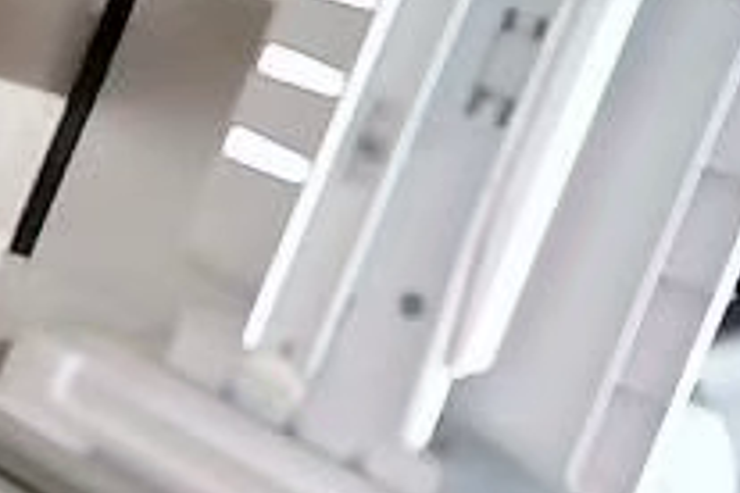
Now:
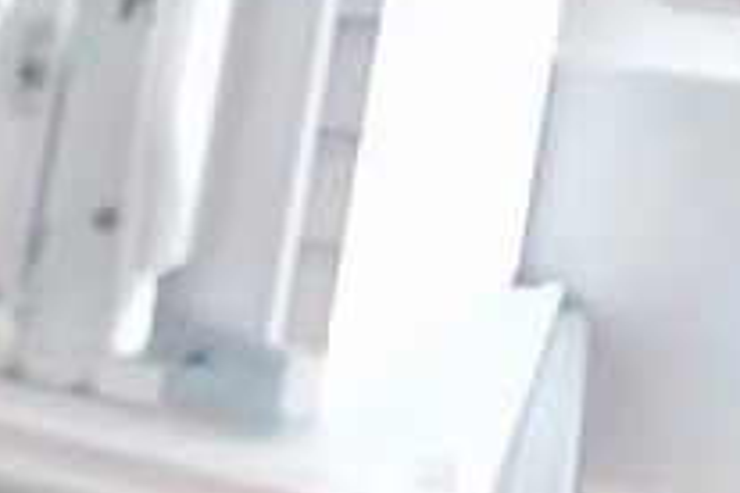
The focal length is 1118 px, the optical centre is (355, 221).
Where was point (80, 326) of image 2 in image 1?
[366, 405]
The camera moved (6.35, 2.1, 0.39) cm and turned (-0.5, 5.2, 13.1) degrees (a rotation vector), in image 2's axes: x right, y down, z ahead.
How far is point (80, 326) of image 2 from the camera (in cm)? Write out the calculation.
Match in image 1: (366, 405)
Lens distortion: small
Corrected for the turn = (366, 405) rotated by (0.5, -5.2, -13.1) degrees = (306, 400)
Parallax in x = 306 - 80 = 226 px
Pixels from centre = 306 - 355 = -49 px
Depth = (focal length * move right - pixels from centre * move ahead) / parallax = (1118 * 6.35 - (-49) * 0.39) / 226 = (7099.3 - (-19.11)) / 226 = 7118.41 / 226 = 31.5 cm
